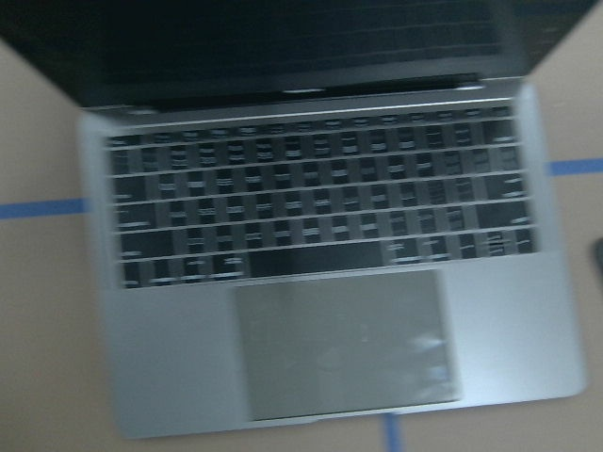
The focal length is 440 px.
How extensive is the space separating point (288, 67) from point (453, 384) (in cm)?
22.1

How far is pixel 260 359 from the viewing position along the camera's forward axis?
0.28m

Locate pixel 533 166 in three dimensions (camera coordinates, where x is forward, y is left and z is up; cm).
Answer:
(28.9, -15.3, 4.1)

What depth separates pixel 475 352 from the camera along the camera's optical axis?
27.9 cm

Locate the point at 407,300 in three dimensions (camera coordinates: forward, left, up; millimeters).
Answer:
(280, -68, -47)

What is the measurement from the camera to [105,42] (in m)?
0.21

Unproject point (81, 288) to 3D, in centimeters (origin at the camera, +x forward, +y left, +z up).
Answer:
(28.6, 14.4, -4.0)

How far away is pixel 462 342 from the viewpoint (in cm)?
27.9

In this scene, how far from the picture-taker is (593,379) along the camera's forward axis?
286mm

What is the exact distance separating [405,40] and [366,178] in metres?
0.09

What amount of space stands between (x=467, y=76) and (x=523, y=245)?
115mm

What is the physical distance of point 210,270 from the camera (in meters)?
0.28

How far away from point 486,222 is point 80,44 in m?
0.26

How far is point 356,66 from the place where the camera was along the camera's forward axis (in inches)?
10.20

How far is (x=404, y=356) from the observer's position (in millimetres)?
278

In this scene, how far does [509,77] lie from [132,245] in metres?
0.27

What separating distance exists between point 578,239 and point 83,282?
1.084 ft

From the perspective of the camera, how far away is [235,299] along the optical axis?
0.28 meters
